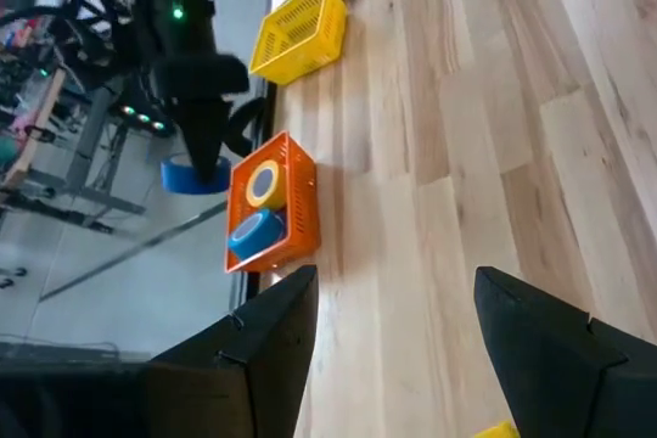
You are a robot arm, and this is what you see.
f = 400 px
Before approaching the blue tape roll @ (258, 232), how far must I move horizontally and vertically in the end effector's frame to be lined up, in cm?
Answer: Go 13.0 cm to the left and 10.2 cm down.
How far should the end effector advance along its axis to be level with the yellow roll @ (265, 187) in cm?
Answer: About 37.2 cm, forward only.
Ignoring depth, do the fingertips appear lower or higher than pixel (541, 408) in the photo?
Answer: The fingertips are higher in the photo.
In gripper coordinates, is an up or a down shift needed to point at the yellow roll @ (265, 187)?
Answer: In the gripper's frame, pointing straight at the yellow roll @ (265, 187) requires the gripper to move down.
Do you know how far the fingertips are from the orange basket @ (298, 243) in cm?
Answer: I'd put it at 32.7 cm.
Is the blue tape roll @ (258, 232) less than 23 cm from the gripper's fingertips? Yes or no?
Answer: No.
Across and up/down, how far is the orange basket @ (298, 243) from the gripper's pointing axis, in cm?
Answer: Aligning the claw with the orange basket @ (298, 243) in the gripper frame takes 8.6 cm to the left and 11.1 cm down.
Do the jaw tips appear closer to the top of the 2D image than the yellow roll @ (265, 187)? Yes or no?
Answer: No.
